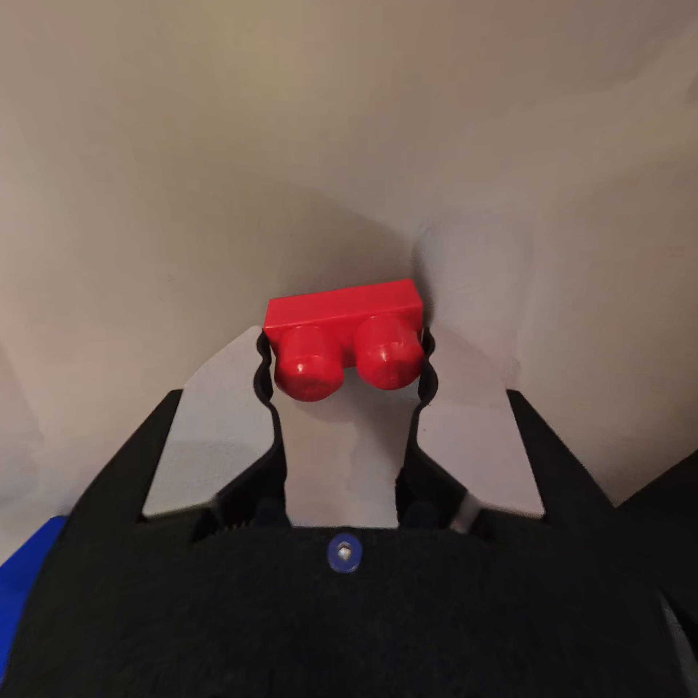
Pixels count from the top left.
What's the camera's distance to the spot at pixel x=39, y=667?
4.1 cm
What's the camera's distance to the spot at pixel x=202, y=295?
14.6 cm
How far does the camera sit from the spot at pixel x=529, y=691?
3.6 cm
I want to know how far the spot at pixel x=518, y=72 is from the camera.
9.6 cm
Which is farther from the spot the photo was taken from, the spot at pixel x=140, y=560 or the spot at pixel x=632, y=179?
the spot at pixel x=632, y=179
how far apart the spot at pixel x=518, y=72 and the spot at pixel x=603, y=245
7.4 cm
